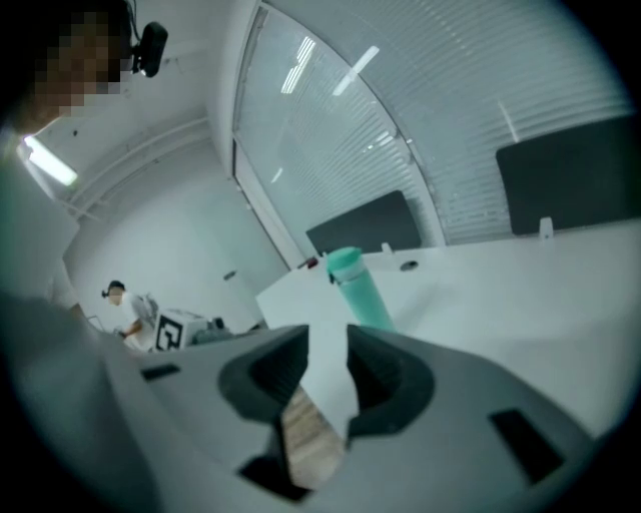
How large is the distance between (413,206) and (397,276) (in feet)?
0.866

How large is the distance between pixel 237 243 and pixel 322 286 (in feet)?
6.280

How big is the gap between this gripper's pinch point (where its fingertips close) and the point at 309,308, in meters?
0.531

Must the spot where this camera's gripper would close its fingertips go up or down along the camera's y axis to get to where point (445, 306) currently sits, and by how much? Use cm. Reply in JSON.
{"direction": "down", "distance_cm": 6.9}

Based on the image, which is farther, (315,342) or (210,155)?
(210,155)

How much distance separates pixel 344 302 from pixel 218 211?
2404 mm

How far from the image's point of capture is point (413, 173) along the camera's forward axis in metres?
0.423

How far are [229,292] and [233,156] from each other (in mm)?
1940

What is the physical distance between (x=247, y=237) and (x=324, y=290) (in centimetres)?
195.0

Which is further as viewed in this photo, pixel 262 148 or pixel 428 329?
pixel 262 148

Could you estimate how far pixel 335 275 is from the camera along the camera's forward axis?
0.242 metres

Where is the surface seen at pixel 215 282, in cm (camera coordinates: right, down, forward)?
(-157.8, 42.7, 192.7)

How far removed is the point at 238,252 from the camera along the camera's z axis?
6.955 feet

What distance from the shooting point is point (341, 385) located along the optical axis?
0.815 ft

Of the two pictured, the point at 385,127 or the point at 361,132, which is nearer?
the point at 385,127

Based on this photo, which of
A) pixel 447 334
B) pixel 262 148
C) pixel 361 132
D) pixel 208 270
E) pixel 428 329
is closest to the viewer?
pixel 447 334

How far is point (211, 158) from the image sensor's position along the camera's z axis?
2017 mm

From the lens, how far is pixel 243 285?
211.5 cm

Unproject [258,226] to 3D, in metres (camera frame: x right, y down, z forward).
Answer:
(-1.024, -0.421, 2.283)

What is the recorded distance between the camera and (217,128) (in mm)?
1502

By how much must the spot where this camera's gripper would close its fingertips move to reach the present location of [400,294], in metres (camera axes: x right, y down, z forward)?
(0.234, 0.067, 0.299)

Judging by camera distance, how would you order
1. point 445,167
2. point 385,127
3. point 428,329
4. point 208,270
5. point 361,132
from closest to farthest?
point 428,329 < point 445,167 < point 385,127 < point 361,132 < point 208,270

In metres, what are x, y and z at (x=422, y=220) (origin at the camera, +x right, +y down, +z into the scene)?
(0.371, -0.121, 0.497)

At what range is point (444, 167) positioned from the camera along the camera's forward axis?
348mm

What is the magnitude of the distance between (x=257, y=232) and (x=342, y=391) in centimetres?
237.7

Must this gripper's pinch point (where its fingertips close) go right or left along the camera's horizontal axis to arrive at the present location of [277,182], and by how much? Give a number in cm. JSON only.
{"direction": "left", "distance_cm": 36.4}

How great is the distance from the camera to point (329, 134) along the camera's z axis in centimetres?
57.8
